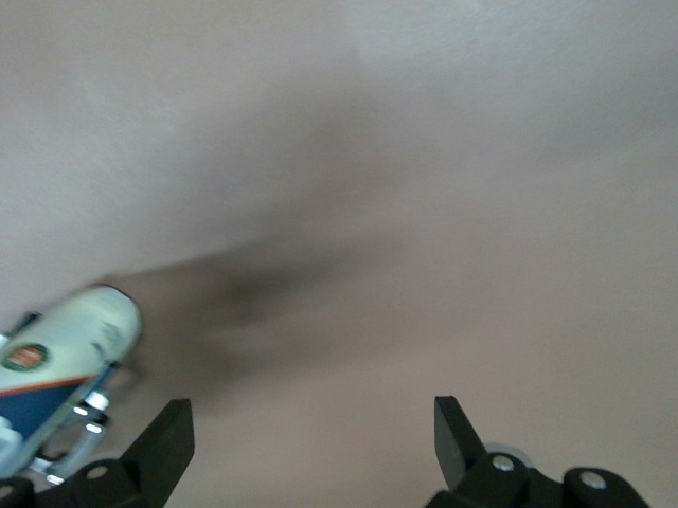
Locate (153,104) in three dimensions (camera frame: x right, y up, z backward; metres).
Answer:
(-0.152, 0.122, -0.328)

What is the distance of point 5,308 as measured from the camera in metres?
0.433

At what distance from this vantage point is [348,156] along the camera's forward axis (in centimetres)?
32.9

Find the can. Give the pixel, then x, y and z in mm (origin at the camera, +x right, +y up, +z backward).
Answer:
(69, 343), at (-219, -71, -327)

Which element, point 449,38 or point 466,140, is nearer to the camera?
point 449,38

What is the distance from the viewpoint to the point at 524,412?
0.419 metres

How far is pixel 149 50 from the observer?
31.2cm

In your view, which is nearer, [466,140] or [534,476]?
[534,476]

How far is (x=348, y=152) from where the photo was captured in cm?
32.8

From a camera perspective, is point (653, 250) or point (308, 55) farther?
point (653, 250)

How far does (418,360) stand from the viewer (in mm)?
405

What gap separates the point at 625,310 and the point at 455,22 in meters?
0.283

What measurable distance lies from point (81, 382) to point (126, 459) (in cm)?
25.6

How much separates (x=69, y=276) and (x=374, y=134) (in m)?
0.332

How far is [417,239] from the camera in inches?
13.90

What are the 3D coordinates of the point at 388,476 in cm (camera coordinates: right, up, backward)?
(5.5, -26.1, -48.1)

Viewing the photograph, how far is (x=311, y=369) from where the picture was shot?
0.424 meters

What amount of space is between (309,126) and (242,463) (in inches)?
16.00
